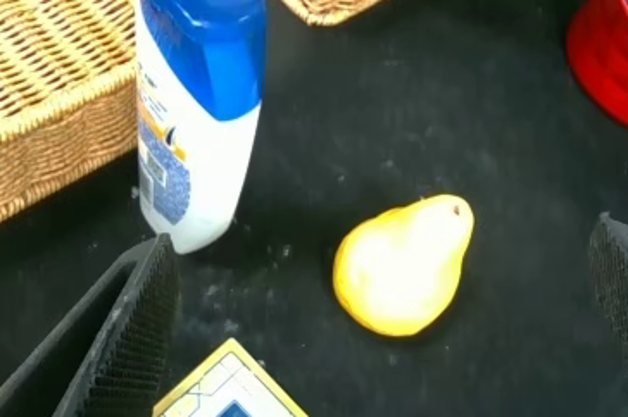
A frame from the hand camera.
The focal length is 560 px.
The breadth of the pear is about 6.3 centimetres.
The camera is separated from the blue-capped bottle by 16.5 centimetres.
